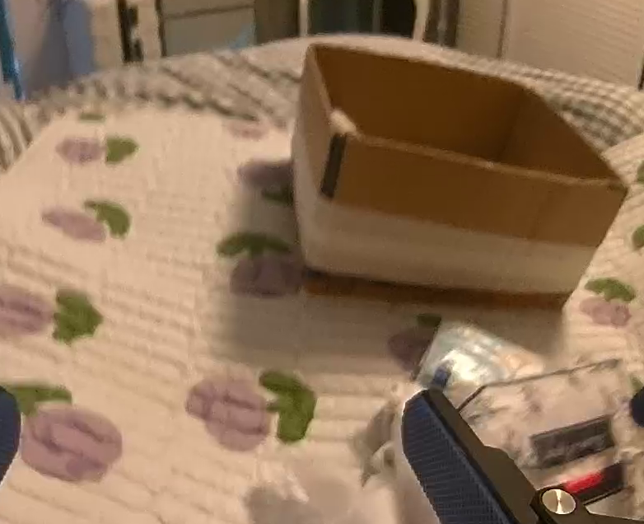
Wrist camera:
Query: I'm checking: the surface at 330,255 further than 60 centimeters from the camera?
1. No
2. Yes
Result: 1. No
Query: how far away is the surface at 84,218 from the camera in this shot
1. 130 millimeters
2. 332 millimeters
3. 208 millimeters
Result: 2. 332 millimeters
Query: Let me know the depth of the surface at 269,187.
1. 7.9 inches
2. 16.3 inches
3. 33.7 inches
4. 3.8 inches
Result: 2. 16.3 inches
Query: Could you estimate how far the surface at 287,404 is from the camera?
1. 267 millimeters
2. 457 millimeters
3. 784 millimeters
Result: 1. 267 millimeters
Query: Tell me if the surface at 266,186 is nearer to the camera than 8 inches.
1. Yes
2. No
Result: 2. No
